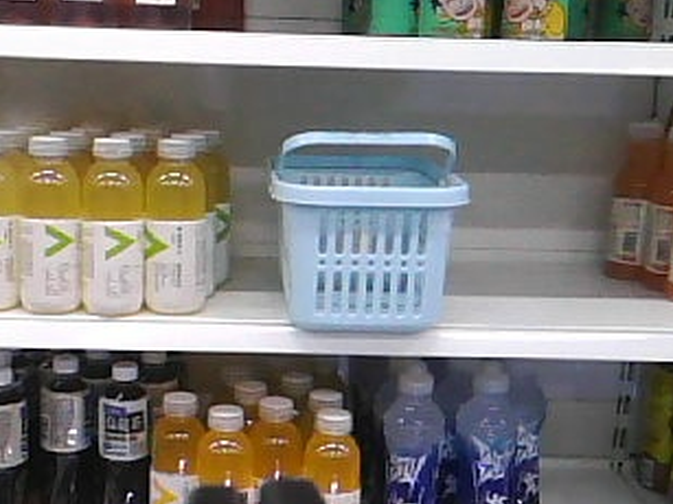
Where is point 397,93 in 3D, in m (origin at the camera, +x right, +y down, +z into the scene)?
(0.079, -0.208, 1.439)

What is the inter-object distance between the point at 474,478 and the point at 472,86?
1.687 feet

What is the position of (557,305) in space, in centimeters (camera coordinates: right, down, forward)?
(25.0, 6.2, 125.5)

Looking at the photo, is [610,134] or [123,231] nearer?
[123,231]

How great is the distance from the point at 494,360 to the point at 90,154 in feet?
1.721

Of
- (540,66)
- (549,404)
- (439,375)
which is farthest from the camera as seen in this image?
(549,404)

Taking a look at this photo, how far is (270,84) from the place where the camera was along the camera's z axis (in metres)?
1.418

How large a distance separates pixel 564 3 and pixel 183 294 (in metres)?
0.492

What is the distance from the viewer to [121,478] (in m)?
1.245

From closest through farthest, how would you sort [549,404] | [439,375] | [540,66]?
[540,66] → [439,375] → [549,404]

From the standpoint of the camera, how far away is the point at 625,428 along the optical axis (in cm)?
154.9

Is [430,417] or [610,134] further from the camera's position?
[610,134]

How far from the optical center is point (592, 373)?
1.519 m

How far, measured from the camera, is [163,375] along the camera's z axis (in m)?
1.263

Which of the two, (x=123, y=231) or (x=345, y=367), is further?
(x=345, y=367)

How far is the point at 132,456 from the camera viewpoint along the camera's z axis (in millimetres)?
1242

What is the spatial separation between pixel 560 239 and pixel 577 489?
0.336 m

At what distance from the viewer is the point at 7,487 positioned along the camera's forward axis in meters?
0.993

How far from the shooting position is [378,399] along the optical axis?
1.304m

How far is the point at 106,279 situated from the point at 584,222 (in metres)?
0.693

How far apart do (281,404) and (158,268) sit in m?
0.219

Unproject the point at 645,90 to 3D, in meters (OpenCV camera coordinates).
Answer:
(0.398, -0.208, 1.449)

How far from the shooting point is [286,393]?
1.276 meters
